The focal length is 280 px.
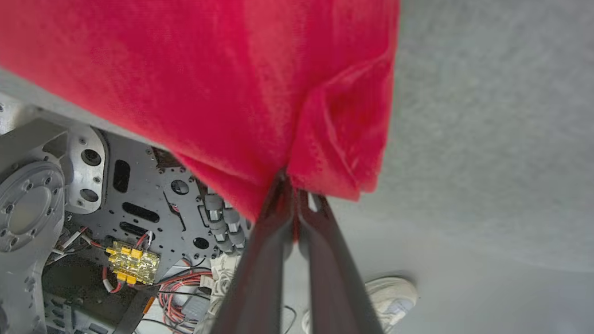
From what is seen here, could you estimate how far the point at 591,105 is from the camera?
3.94 inches

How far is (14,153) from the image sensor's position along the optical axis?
1.000 ft

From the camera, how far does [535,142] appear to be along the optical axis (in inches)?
4.58

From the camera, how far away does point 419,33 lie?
8.8cm

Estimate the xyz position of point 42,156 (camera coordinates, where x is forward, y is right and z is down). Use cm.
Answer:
(34.1, -32.5, -1.3)

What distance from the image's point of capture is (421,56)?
0.302 feet

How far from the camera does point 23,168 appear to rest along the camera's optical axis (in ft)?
1.01

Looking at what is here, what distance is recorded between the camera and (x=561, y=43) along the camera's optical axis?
0.298ft

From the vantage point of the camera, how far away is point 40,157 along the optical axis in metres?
0.34

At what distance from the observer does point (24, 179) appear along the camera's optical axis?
310 mm

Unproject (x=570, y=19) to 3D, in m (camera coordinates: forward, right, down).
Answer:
(0.085, 0.087, -0.047)

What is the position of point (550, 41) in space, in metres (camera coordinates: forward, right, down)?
(0.091, 0.085, -0.042)
